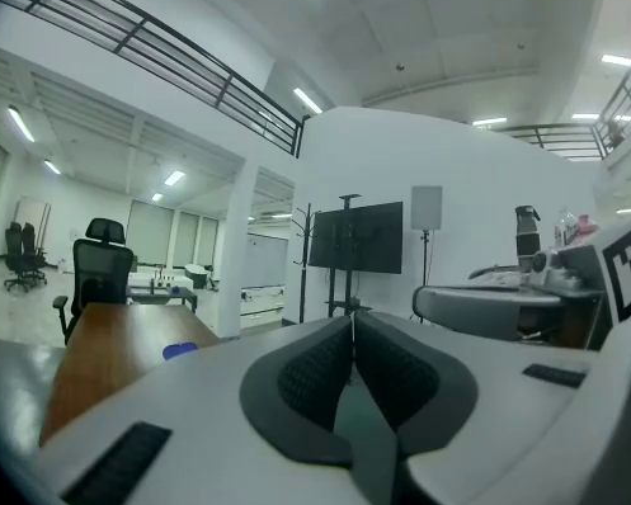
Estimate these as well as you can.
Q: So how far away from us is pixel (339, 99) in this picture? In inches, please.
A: 152.3 inches
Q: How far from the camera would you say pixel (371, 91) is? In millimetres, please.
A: 4296 millimetres
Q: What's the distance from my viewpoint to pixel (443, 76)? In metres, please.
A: 3.063 metres
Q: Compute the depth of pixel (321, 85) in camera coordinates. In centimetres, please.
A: 332.0 centimetres
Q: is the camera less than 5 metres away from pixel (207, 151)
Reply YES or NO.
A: YES
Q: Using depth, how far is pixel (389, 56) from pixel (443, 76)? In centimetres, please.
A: 166.5 centimetres
